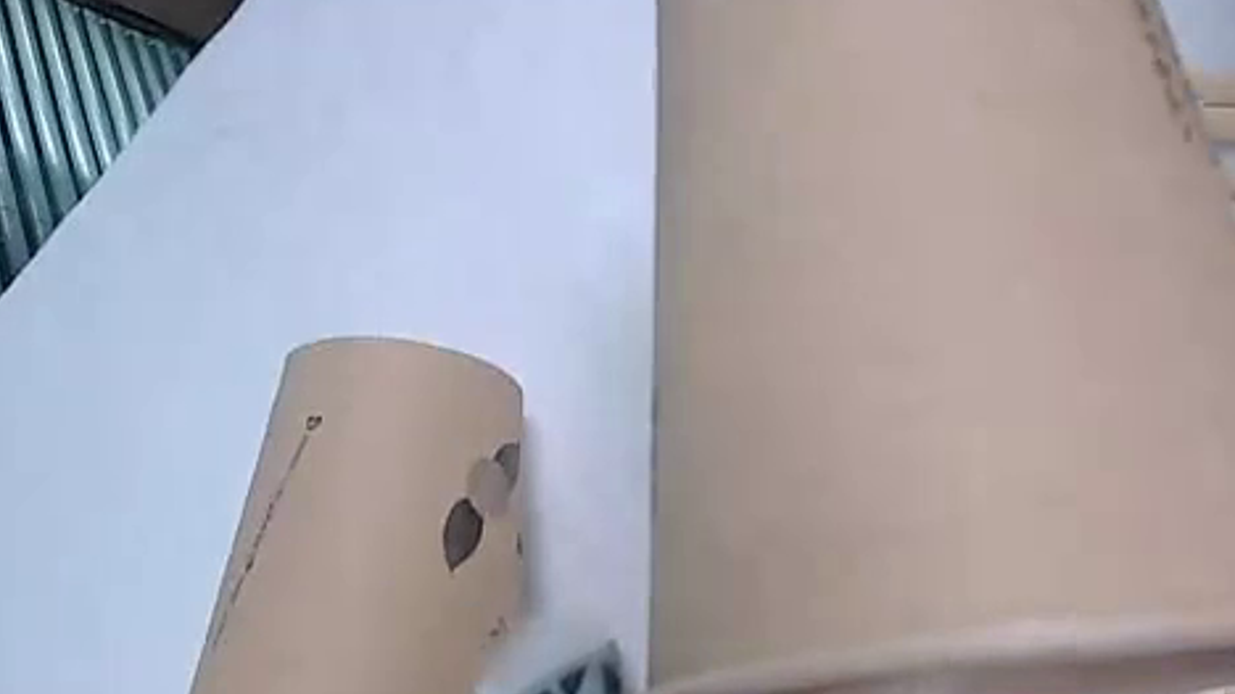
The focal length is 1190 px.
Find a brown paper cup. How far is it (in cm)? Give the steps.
Position in the image: (370, 581)
Edge pixels: (239, 527), (514, 614)
Span in pixels = sqrt((514 - 239)^2 + (614 - 527)^2) = 288 px
Physical span ≈ 5.7 cm
Depth = focal length * physical span / span in pixels = 1190 * 5.7 / 288 = 23.6 cm
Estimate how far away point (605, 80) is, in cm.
28.3
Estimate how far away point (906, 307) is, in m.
0.101
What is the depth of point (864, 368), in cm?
10.1
